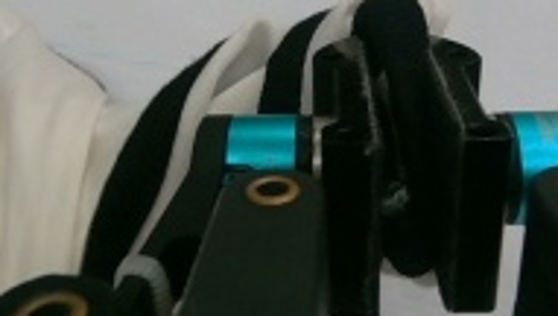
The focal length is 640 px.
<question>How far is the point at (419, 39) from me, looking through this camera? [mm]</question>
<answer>111 mm.</answer>
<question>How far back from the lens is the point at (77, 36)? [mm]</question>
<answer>252 mm.</answer>
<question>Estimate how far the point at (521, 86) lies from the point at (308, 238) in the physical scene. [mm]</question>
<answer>171 mm.</answer>
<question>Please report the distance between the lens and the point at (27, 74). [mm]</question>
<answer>206 mm.</answer>
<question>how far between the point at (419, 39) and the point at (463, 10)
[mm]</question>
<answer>140 mm.</answer>
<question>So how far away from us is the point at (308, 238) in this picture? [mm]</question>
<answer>66 mm.</answer>
